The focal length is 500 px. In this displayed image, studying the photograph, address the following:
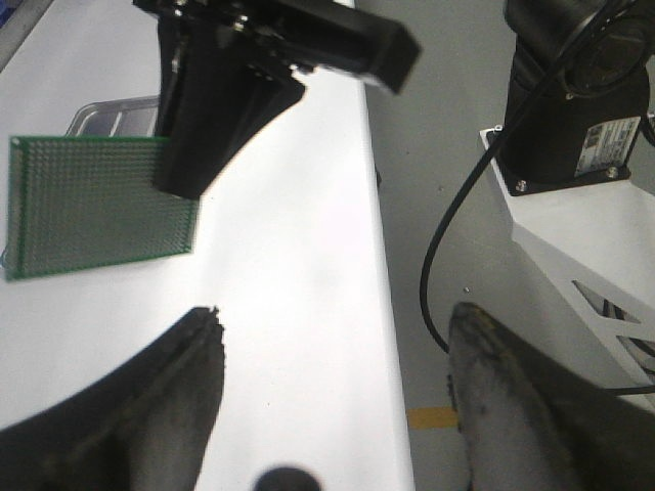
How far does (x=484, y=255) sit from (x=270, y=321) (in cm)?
103.7

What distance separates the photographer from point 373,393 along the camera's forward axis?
1.057 ft

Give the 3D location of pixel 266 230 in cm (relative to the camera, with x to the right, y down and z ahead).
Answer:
(-5.3, 0.7, 42.9)

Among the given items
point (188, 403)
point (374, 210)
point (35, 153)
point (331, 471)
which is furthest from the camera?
point (374, 210)

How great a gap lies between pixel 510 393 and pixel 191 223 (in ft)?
0.58

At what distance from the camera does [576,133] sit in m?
0.36

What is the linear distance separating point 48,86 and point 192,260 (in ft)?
1.29

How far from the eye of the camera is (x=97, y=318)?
394 millimetres

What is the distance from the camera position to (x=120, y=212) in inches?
8.22

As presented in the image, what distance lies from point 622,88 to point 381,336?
9.12 inches

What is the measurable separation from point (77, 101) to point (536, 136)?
524 millimetres

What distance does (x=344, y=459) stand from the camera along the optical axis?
0.30 meters

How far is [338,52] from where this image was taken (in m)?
0.18

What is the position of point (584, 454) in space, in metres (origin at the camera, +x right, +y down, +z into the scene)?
(0.033, 0.030, 0.066)

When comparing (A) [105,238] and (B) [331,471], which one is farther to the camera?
(B) [331,471]

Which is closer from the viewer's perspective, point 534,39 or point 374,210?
point 534,39

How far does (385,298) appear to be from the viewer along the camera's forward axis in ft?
1.21

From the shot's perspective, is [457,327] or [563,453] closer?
[563,453]

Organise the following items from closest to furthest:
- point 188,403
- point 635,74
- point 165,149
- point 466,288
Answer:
1. point 188,403
2. point 165,149
3. point 635,74
4. point 466,288

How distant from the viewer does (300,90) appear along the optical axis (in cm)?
22.1

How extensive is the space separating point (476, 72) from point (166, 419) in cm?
191.0

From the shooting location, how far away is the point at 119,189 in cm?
20.5

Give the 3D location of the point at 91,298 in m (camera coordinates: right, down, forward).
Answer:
(-0.191, 0.061, 0.408)
